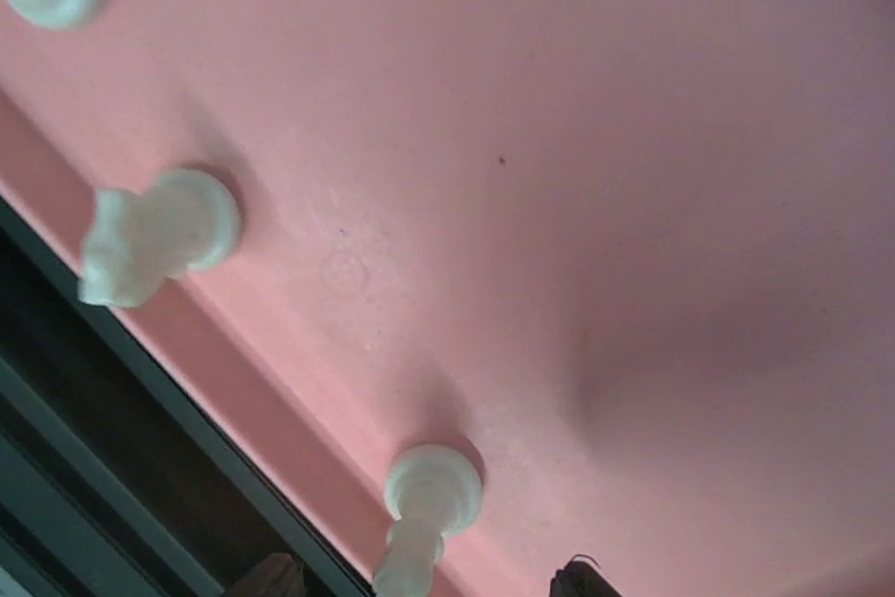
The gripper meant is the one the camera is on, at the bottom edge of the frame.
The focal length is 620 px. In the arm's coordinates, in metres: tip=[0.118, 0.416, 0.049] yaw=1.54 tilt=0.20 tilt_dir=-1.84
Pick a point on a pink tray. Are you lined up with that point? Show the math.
Pink tray: at (601, 243)
Where the gripper would land: (443, 556)
Offset right in the image ≈ 0.022 m
Offset up in the image ≈ 0.049 m
Image right, in the arm's axes = (cos(yaw), sin(yaw)) = (cos(1.54), sin(1.54)) = (0.031, 1.000)
Image up, in the arm's axes = (-sin(yaw), cos(yaw)) = (-1.000, 0.031)
Move = offset right · image right + offset up · image up = 0.022 · (0.031, 1.000) + 0.049 · (-1.000, 0.031) = (-0.048, 0.024) m
Goal = tip + move = (0.118, 0.416) + (-0.048, 0.024) = (0.070, 0.440) m
Distance to move = √((-0.048)² + 0.024²) = 0.054 m
Lined up (within 0.02 m)? 0.054 ≥ 0.02, so no
